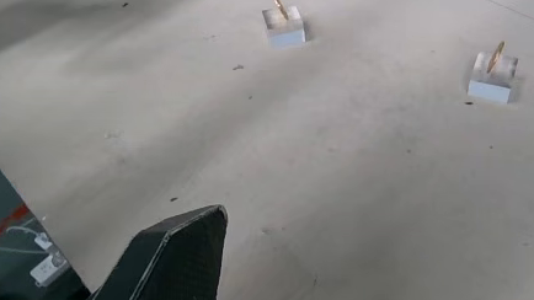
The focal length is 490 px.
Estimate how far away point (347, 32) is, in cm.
39.9
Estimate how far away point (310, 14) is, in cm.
41.5
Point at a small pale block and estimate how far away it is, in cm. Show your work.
Position in the image: (284, 33)
Edge pixels: (267, 30), (303, 23)
Span in pixels = sqrt((303 - 267)^2 + (30 - 23)^2) = 37 px
Physical span: about 3.0 cm
Depth = focal length * physical span / span in pixels = 490 * 3.0 / 37 = 39.7 cm
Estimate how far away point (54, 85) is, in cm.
37.3
